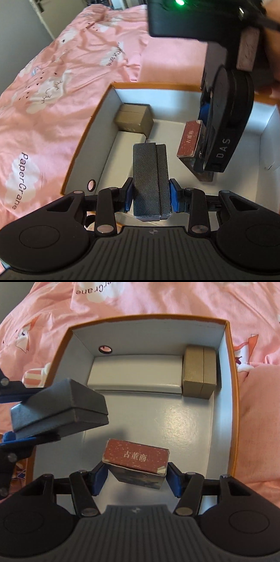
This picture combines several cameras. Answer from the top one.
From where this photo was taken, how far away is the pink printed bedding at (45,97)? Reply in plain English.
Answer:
I'd estimate 50.6 centimetres.
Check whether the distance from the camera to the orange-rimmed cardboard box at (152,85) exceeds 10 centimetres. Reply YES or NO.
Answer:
YES
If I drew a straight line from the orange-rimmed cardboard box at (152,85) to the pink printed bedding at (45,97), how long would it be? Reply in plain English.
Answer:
Around 44.8 centimetres, point to point.
